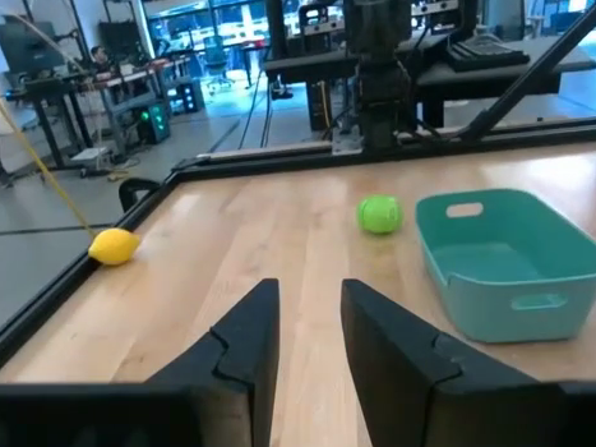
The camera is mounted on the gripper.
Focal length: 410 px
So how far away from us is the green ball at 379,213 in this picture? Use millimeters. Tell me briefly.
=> The z-distance from the camera to the green ball at 379,213 is 450 mm.
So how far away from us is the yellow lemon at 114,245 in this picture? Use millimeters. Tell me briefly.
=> The z-distance from the camera to the yellow lemon at 114,245 is 460 mm.
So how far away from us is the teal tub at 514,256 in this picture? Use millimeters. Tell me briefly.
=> The z-distance from the camera to the teal tub at 514,256 is 386 mm.
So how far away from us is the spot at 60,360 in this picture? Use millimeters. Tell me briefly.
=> The z-distance from the camera to the spot at 60,360 is 337 mm.
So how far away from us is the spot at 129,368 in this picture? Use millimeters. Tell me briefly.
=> The z-distance from the camera to the spot at 129,368 is 320 mm.
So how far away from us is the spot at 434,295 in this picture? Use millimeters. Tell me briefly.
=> The z-distance from the camera to the spot at 434,295 is 357 mm.
